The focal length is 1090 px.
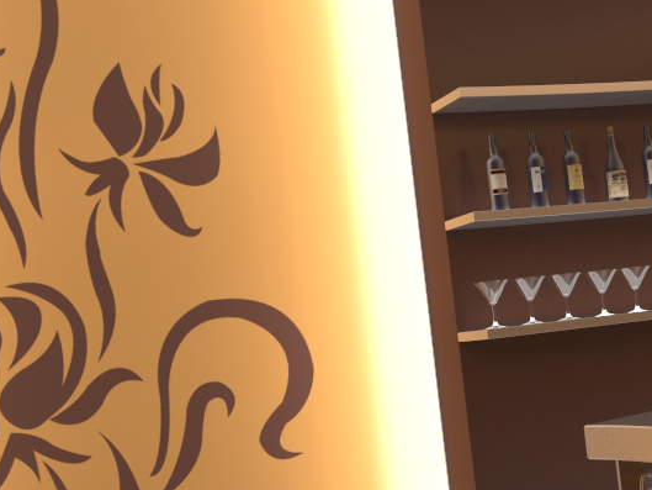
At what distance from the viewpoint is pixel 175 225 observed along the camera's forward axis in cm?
446

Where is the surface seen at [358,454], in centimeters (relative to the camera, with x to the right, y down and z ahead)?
(14, 90, 467)

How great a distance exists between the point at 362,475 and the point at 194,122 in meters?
1.64

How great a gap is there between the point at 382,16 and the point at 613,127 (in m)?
1.23

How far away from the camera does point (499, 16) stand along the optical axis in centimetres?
429

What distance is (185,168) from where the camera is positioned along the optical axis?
14.8 feet

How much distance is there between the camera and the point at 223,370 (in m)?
4.46

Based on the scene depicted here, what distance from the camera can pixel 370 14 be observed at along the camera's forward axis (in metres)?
4.99

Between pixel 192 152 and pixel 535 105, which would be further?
pixel 192 152

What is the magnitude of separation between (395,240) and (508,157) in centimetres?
83

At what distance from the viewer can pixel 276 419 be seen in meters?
4.53

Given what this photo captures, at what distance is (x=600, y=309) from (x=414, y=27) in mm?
1312

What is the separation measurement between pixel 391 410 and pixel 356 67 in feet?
5.00

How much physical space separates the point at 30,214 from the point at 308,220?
115 cm

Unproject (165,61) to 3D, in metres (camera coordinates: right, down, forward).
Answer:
(-0.64, -0.73, 4.53)

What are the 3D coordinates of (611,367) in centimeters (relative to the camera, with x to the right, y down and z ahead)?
(113, 48, 425)

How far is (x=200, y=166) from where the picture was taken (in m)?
4.53

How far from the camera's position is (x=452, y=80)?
4200mm

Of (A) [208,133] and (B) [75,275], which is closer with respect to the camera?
(B) [75,275]

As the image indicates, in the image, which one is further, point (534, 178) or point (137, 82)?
point (137, 82)

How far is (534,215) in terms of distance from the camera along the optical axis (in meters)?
3.95
